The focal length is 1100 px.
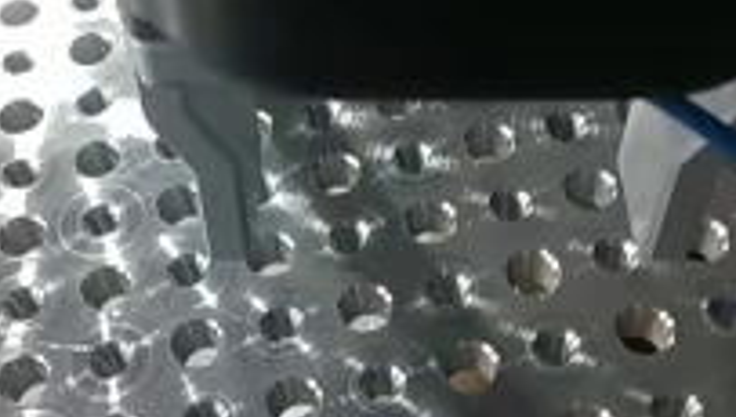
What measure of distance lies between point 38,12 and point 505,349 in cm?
12.2

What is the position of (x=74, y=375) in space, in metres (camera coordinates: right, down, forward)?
(-0.048, 0.027, 0.180)

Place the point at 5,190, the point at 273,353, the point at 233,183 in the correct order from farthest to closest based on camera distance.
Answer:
the point at 5,190 > the point at 273,353 > the point at 233,183

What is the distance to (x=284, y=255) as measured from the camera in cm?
19.0

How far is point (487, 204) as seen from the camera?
191 millimetres

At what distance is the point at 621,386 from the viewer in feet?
0.560

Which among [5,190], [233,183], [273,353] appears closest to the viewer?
[233,183]

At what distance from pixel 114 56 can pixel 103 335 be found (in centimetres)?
6.3

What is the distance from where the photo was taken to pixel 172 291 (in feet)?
0.612

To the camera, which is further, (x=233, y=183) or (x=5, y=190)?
(x=5, y=190)

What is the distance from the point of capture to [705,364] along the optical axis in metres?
0.172

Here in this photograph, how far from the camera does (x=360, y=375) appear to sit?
0.175 meters

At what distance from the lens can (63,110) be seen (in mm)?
212

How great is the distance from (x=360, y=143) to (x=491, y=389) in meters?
0.054

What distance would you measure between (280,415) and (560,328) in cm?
4.7

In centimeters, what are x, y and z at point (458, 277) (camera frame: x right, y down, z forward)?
(1.5, 1.2, 18.4)

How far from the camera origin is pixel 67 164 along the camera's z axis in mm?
204

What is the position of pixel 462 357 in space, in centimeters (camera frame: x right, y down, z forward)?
(1.5, 2.4, 17.6)

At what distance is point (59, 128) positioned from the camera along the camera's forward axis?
209mm

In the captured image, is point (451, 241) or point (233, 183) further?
point (451, 241)
